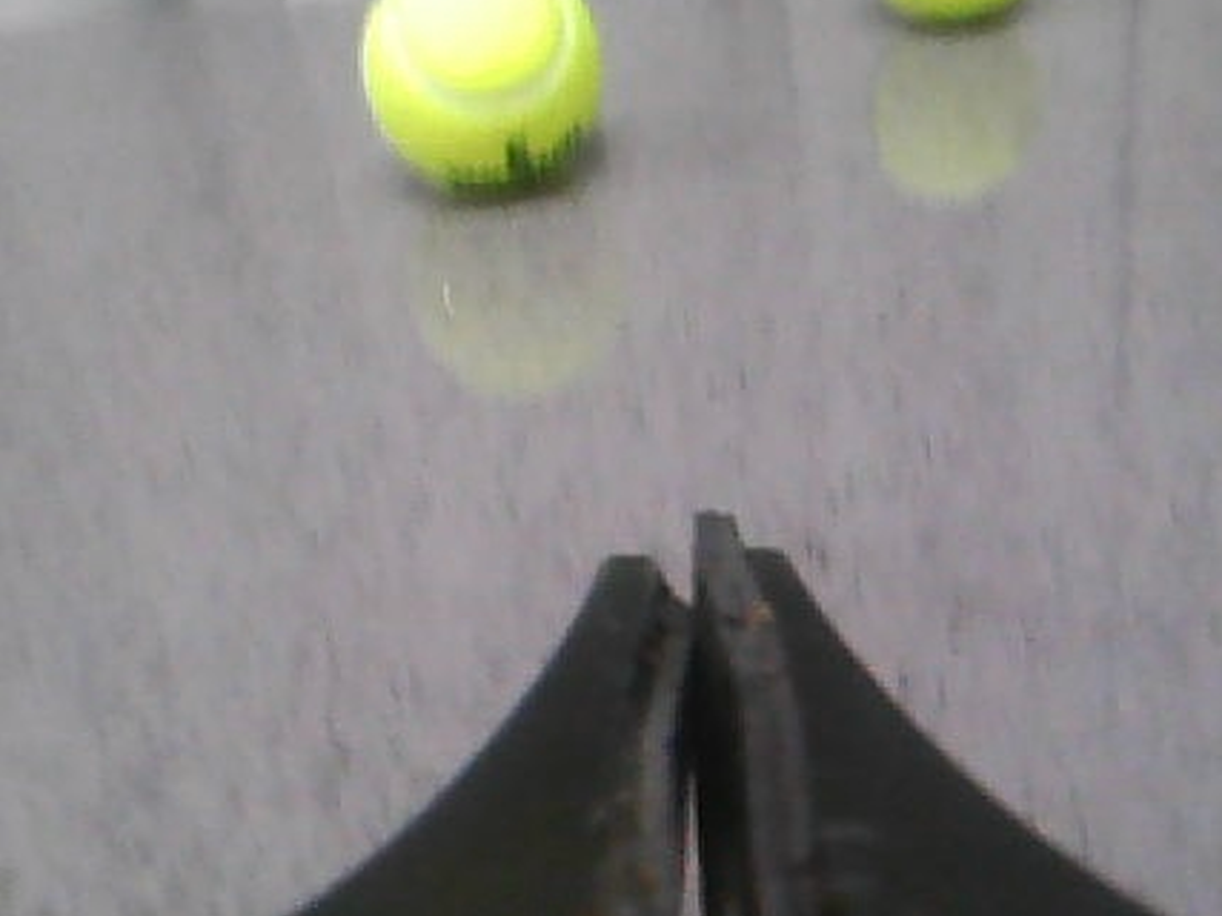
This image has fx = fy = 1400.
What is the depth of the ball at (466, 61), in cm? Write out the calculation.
True size ≈ 6.6 cm
Edges: (362, 61), (599, 61)
Apparent size = 599 - 362 = 237 px
Depth = focal length * true size / apparent size = 1400 * 6.6 / 237 = 39.0 cm
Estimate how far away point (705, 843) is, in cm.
11.0
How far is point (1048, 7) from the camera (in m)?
0.52
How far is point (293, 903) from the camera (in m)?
0.19
